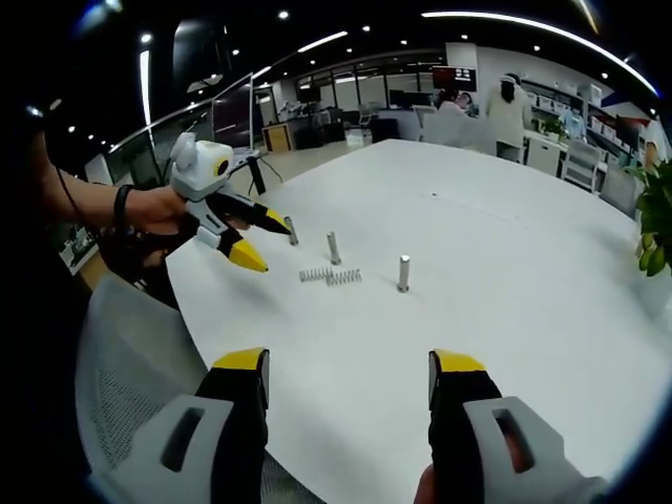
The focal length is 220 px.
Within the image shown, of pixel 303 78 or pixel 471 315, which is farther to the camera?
pixel 303 78

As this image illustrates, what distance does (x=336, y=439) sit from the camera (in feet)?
0.535

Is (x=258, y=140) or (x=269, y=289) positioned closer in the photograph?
(x=269, y=289)

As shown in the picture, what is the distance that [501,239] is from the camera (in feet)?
1.143

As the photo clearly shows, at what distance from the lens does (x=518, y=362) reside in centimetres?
18.0

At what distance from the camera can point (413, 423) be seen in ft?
0.541

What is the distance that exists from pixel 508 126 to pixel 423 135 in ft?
4.822

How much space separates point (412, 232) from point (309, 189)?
0.365 metres

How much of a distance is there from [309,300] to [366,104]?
19.322 feet

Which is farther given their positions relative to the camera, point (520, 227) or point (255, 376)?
point (520, 227)

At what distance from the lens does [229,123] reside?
54.9cm

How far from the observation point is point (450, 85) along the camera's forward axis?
7.021 feet

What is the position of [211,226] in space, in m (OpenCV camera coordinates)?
(-0.155, -0.036, 0.225)

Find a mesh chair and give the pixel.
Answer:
[137,389]

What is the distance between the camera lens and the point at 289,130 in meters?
4.313

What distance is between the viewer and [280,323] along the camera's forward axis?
0.930 feet

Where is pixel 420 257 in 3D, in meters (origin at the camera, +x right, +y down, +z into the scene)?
(0.123, 0.001, 0.347)

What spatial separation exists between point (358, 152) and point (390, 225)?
63.4 centimetres
